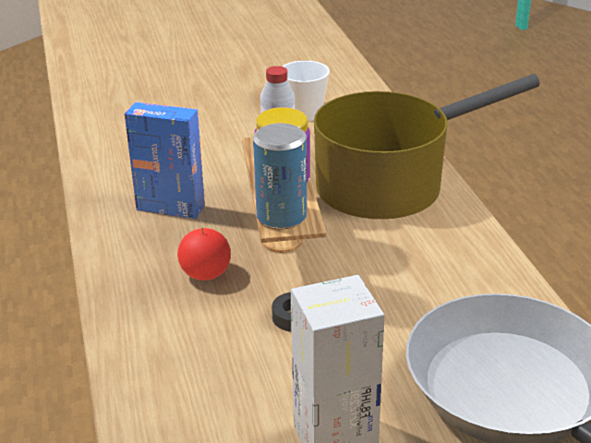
The can at pixel x=280, y=175 appears at a camera distance of 1.19 meters.
The distance between the camera and the spot at pixel x=90, y=233 comes out to 1.42 meters.
Of the pan at pixel x=505, y=368 and the box at pixel x=165, y=159, the camera is farther from the box.
The camera is separated from the spot at pixel x=274, y=221 by 1.23 meters.
In the real scene, the box at pixel x=165, y=159 and the can at pixel x=280, y=175 are separated by 0.27 meters, point to point.
